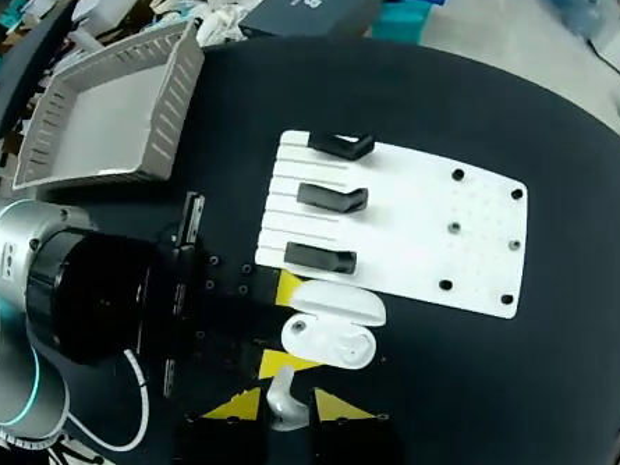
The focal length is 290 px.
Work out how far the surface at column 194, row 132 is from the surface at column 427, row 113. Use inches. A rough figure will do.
approx 12 in
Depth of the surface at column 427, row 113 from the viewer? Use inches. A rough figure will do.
Maybe 13 in.
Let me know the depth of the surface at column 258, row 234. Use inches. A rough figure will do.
Its depth is about 13 in.
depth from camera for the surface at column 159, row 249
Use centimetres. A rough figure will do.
16 cm or so.
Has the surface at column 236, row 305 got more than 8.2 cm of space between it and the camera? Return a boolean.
true
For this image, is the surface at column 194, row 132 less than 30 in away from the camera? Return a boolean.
true
